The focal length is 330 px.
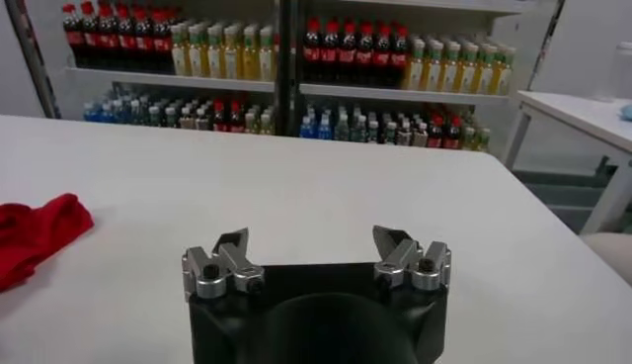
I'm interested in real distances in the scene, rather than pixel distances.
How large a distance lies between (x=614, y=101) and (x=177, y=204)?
1.492 m

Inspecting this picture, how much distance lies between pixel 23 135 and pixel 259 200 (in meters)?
0.484

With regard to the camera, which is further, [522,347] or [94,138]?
[94,138]

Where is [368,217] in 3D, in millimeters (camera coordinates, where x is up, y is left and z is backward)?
(-43, -67, -446)

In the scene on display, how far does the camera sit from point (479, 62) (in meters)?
1.329

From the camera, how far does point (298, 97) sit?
1374 mm

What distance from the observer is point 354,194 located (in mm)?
495

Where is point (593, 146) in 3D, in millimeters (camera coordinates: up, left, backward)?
(108, -763, -903)

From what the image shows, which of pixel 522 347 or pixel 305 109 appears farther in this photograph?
pixel 305 109

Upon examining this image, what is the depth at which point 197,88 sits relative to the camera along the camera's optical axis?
1635 millimetres

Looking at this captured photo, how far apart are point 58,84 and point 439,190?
158.4 cm

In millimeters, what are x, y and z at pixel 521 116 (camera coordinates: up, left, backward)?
(261, -760, -1223)

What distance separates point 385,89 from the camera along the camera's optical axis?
1.349 m

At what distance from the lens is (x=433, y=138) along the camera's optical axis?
1454 millimetres

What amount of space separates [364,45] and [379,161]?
35.18 inches

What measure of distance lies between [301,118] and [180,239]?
1.159 metres

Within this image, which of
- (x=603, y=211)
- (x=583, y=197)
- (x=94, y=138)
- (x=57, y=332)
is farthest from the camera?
(x=583, y=197)

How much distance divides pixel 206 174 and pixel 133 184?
10.4cm

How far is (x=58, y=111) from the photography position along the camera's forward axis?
54.06 inches

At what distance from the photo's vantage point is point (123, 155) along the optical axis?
0.553 metres

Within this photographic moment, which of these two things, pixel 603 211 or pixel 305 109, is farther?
pixel 305 109

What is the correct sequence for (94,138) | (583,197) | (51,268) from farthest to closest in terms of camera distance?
(583,197) > (94,138) > (51,268)

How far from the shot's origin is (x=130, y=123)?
1.469 m
